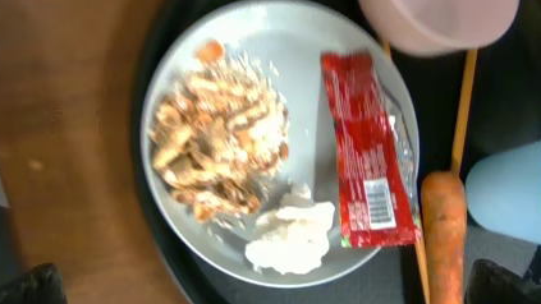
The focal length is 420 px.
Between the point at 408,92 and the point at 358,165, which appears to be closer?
the point at 358,165

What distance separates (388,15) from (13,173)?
256 mm

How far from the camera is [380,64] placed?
0.974ft

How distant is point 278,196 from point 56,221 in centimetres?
13.7

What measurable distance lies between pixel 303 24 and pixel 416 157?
0.403ft

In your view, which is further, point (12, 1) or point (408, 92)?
point (408, 92)

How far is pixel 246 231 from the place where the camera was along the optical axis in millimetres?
271

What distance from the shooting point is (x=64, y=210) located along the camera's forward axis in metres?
0.25

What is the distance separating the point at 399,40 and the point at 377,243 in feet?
0.46

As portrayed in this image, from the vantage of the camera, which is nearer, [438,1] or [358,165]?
[358,165]

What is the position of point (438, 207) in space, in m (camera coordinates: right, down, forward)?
(0.116, 0.038, 0.288)

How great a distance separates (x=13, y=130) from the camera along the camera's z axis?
0.25 meters

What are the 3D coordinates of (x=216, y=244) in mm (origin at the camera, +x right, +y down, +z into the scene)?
(-34, 58, 262)

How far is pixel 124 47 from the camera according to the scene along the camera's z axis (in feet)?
0.89

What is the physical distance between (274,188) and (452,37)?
0.574 ft

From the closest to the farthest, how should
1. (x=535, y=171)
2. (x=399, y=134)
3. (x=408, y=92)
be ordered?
1. (x=535, y=171)
2. (x=399, y=134)
3. (x=408, y=92)

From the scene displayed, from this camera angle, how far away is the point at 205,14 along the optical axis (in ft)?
0.92

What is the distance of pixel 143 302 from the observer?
0.844ft

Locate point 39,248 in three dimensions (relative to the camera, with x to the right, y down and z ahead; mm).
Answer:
(-136, 57, 244)

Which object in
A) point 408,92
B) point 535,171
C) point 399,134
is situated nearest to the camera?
point 535,171

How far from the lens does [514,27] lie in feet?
1.16

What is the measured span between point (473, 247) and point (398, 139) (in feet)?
0.36

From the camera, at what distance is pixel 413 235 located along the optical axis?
0.27 meters
